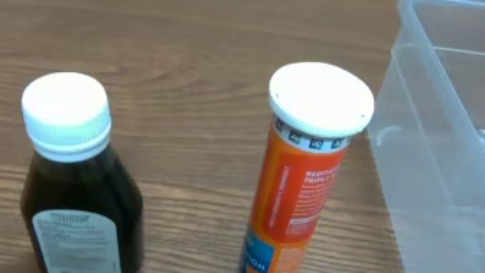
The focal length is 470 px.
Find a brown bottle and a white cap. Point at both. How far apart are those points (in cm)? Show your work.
Brown bottle: at (81, 197), depth ≈ 18.6 cm
White cap: at (65, 104), depth ≈ 16.5 cm
Gap across the image ≈ 3.2 cm
Depth gap = 18.6 - 16.5 = 2.1 cm
Distance = √(gap across the image² + depth gap²) = √(3.2² + 2.1²) = 3.8 cm
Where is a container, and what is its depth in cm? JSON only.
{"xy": [322, 103], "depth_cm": 14.3}
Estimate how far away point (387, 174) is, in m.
0.31
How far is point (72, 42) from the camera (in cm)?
38.4
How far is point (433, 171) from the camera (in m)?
0.25
